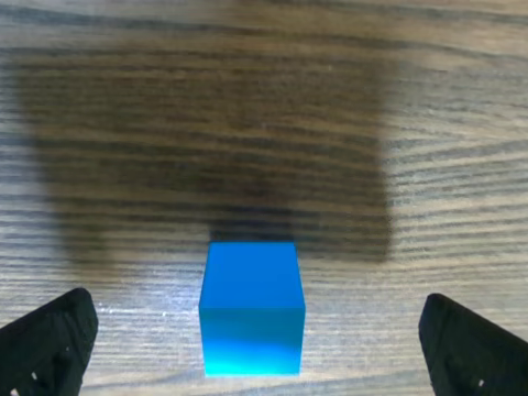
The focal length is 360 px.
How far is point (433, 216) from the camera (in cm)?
10.6
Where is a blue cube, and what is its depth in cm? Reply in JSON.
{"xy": [252, 301], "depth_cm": 8.7}
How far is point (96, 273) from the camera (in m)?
0.11
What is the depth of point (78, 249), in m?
0.11
